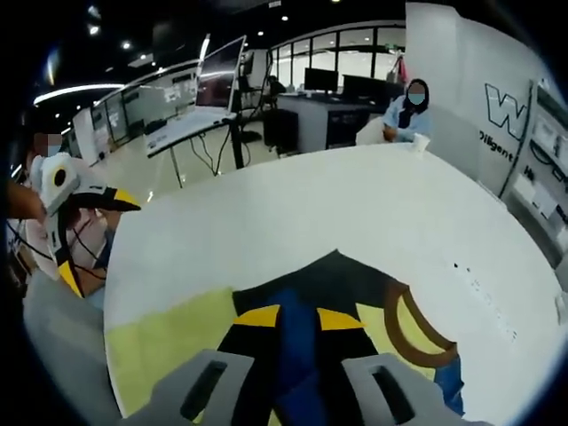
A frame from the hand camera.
Depth reading at the spot at pixel column 424, row 127? A rough figure will do. Reply in plain English.
It's about 1.2 m away.
Are the camera and the spot at pixel column 319, row 126 separated by more than 1 m? True or false?
True
Guess how far the spot at pixel column 313, row 143 is from the lens. A rough figure will do. Reply in plain English.
It's about 2.1 m away.
Tell me the distance from the viewpoint to the spot at pixel column 164, row 319. A rough figure will do. Reply in plain English.
0.2 m.
How far from the camera would you say the spot at pixel column 301, row 148 is? A rough figure will do. Reply in plain English.
It's 2.3 m away.
So which is further, the spot at pixel column 323, row 305 or the spot at pixel column 311, row 365? Reply in plain English.
The spot at pixel column 323, row 305 sits farther back.
The spot at pixel column 319, row 126 from the spot at pixel column 311, row 365, distance? A rough figure will do. Reply in plain English.
roughly 2.1 m
